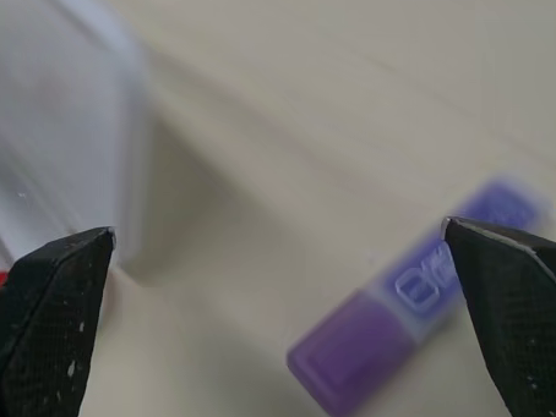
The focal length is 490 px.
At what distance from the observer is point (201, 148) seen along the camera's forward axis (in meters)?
0.213

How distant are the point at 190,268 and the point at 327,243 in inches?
2.09

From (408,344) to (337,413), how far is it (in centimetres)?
3.2

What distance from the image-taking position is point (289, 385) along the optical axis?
157 mm

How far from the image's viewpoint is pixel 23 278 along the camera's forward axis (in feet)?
0.224

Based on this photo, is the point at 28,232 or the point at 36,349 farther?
the point at 28,232

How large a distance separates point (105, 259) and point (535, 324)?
0.076 metres

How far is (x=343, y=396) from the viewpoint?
0.155m

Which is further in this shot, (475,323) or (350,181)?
(350,181)

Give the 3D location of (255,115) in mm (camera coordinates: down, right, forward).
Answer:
(-44, -11, 227)

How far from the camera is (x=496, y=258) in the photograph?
86 millimetres

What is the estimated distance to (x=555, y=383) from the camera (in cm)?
7.1

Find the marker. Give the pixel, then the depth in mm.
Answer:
[405, 305], 166 mm

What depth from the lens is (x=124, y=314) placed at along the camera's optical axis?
0.169 metres

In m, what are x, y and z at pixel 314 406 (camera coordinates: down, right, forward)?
(0.062, 0.011, 0.154)

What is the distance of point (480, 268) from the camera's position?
9.1 cm

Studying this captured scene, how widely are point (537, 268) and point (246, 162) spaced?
14.9cm

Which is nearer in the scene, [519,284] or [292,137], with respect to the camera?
[519,284]
